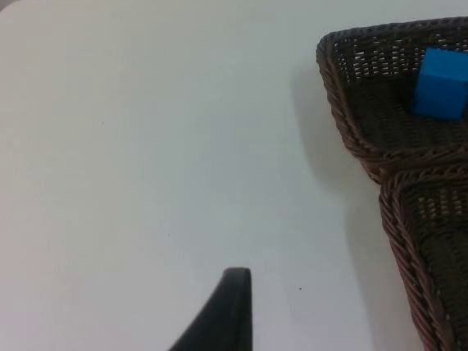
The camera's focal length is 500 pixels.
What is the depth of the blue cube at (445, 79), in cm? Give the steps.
Physical span ≈ 6.7 cm
Endpoints: (438, 117), (451, 51)
Apparent span = √((451 - 438)² + (117 - 51)²) = 67 px
Depth = focal length × physical span / apparent span = 500 × 6.7 / 67 = 50.0 cm
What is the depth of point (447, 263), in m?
0.42
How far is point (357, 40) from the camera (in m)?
0.54
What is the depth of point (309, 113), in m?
0.56
